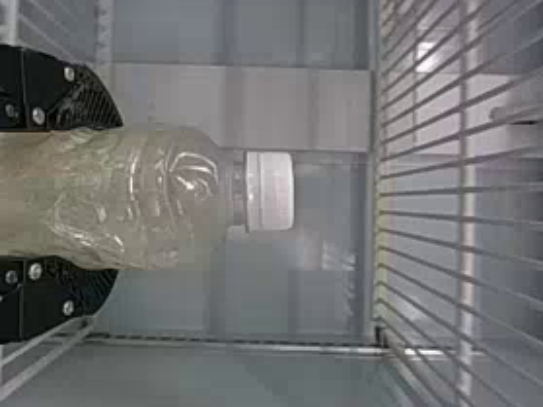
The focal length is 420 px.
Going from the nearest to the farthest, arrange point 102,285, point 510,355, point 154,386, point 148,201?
1. point 148,201
2. point 102,285
3. point 154,386
4. point 510,355

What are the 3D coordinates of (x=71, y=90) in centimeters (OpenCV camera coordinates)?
(-6.9, -3.9, 14.2)

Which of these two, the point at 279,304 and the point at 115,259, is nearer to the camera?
the point at 115,259

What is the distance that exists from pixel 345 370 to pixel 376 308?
83 millimetres

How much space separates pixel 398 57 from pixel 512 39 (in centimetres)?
14.3

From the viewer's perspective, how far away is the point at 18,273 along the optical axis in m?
0.122

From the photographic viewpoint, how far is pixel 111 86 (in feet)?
1.373

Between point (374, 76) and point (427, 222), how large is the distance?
6.37 inches

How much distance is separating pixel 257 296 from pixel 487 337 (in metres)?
0.243

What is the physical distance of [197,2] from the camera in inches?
17.15

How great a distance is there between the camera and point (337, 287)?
17.71 inches

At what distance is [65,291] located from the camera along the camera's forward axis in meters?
0.141

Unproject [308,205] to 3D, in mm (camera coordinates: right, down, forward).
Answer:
(38, 2, 446)

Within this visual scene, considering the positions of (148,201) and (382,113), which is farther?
(382,113)

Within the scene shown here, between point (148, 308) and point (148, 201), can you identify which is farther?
point (148, 308)

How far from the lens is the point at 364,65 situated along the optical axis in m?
0.444

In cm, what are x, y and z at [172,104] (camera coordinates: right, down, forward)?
(-10.1, -10.1, 42.1)

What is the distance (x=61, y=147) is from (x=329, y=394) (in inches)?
10.15

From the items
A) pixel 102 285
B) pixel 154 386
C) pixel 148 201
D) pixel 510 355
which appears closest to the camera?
pixel 148 201

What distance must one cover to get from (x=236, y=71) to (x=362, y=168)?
0.542 feet

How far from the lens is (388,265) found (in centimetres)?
40.9

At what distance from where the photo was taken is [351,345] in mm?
401

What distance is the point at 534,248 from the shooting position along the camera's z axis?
17.54 inches
